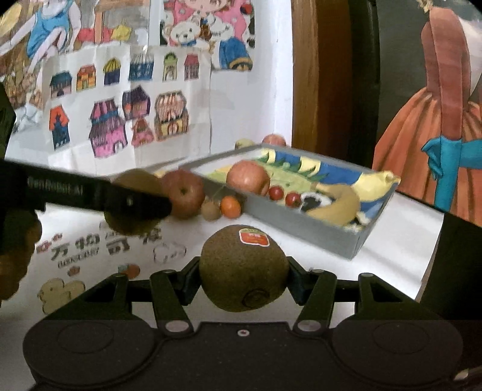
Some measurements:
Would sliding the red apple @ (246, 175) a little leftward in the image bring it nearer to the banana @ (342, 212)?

no

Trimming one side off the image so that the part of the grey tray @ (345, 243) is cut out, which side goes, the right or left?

right

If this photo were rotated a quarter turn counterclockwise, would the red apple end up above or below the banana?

below

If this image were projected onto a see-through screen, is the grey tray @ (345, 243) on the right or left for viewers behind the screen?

left

